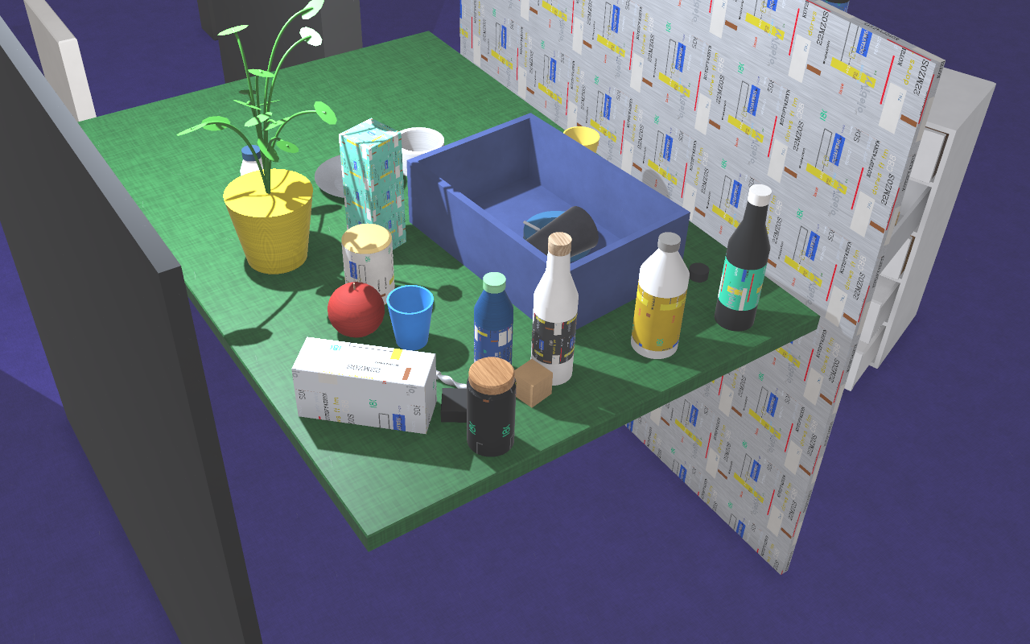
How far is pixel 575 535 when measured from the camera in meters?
2.183

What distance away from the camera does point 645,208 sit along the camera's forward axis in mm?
1692

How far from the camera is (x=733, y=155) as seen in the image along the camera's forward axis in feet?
5.935

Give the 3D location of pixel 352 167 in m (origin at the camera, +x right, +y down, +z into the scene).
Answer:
(-0.248, -0.236, 1.634)

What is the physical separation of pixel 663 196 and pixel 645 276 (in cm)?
23.1

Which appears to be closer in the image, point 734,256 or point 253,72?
point 253,72

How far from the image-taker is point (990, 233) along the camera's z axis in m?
3.057

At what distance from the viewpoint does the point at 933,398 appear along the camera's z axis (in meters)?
2.525

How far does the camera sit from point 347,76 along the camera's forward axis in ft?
7.193

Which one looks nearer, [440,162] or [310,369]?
[310,369]

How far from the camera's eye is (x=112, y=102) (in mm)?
3492

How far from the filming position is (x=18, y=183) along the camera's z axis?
5.105 feet

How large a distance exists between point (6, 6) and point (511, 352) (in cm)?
341.1

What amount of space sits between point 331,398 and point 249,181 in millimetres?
439

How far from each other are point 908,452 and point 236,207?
5.187 feet

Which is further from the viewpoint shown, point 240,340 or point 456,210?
point 456,210

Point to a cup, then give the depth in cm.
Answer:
(410, 315), 149.8 cm

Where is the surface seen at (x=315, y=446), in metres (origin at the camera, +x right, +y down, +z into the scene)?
(-0.262, 0.163, 1.402)
